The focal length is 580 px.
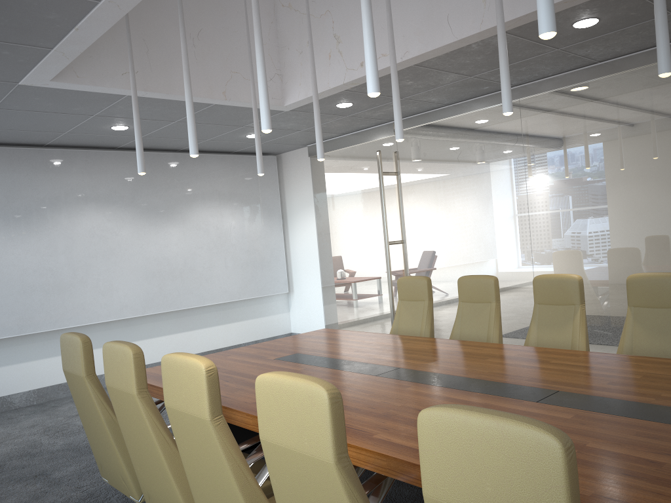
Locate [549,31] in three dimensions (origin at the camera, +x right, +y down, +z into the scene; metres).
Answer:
(0.87, -0.89, 2.36)

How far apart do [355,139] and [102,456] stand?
6272 millimetres

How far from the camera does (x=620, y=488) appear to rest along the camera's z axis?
6.85 feet

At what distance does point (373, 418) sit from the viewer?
123 inches

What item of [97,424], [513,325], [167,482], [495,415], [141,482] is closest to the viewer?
[495,415]

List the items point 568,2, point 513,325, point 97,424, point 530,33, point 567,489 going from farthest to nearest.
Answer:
point 513,325, point 530,33, point 568,2, point 97,424, point 567,489

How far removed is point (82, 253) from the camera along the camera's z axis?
26.8 feet

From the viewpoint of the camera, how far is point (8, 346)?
7693mm

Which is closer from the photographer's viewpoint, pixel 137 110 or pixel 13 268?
pixel 137 110

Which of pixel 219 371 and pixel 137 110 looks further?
pixel 137 110

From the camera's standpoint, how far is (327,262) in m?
9.85

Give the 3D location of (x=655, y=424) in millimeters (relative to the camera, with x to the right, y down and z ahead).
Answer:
(1477, 797, 2682)

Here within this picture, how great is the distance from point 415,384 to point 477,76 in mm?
3947

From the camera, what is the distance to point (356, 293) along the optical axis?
9384 mm

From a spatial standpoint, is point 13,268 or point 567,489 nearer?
point 567,489

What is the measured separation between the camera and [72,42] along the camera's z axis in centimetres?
430

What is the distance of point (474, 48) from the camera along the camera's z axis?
17.5 ft

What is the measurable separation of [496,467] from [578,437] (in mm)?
1390

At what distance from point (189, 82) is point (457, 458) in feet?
12.8

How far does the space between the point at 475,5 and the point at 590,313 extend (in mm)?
3660

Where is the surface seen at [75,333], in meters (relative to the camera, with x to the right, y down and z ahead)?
(-1.73, 0.54, 3.86)

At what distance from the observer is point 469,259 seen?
7.71 meters

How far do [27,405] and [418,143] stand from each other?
6414 millimetres
